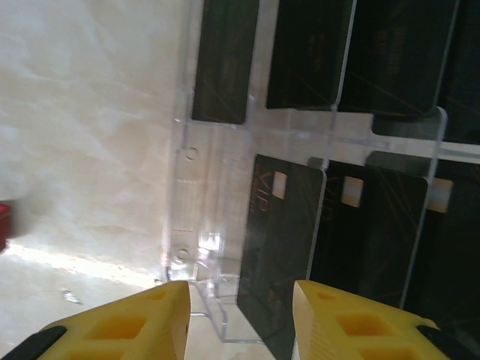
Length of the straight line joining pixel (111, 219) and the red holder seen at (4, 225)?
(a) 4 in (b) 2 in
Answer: (b)
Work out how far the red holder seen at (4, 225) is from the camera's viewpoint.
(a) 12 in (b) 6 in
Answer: (b)
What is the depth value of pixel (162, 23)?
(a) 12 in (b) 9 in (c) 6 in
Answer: (c)
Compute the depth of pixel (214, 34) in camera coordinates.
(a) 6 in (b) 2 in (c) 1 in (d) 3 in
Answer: (a)
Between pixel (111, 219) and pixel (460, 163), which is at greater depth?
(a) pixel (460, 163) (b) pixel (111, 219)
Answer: (b)
